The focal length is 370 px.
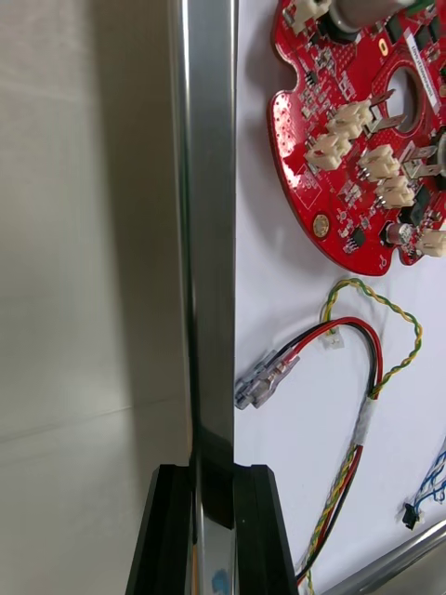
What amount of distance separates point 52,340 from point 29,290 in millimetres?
17

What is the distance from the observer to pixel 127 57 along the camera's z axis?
9.5cm

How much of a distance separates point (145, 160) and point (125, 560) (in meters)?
0.16

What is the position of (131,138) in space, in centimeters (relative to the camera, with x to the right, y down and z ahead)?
(-2.3, -4.4, 10.2)

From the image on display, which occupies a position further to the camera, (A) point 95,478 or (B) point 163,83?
(A) point 95,478

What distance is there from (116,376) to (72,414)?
19 mm

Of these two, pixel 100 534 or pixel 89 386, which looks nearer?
pixel 89 386

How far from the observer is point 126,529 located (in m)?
0.15

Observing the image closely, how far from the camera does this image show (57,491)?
12.8 cm

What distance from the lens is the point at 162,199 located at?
0.364 feet

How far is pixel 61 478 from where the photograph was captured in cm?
12.7

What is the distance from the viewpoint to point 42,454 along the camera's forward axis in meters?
0.12

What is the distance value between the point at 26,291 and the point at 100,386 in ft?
0.13

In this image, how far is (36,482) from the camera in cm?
12.4

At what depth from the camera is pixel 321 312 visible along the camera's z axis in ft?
0.51

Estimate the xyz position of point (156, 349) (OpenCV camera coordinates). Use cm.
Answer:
(-2.0, 1.8, 12.6)

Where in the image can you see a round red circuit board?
(362,139)
